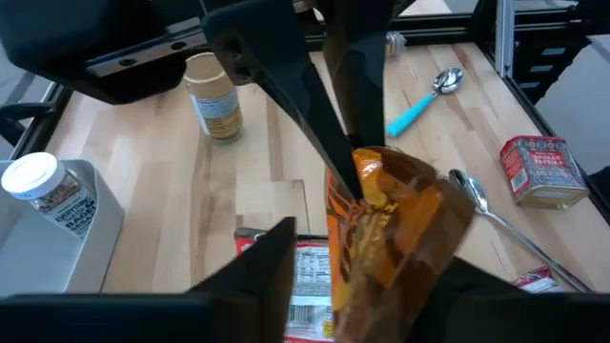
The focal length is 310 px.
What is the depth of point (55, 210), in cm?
29.5
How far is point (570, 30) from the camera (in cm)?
59.1
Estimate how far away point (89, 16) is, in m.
0.090
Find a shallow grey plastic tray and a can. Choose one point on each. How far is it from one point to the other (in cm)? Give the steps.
Shallow grey plastic tray: at (53, 262), depth ~ 33.9 cm
Can: at (211, 89), depth ~ 36.2 cm
Offset in the image plane ~ 26.0 cm
Depth offset = 36.2 - 33.9 = 2.3 cm
Total distance = sqrt(offset in the image plane**2 + depth offset**2) = sqrt(26.0**2 + 2.3**2) = 26.1 cm
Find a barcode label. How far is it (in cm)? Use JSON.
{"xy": [519, 179], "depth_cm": 37.9}
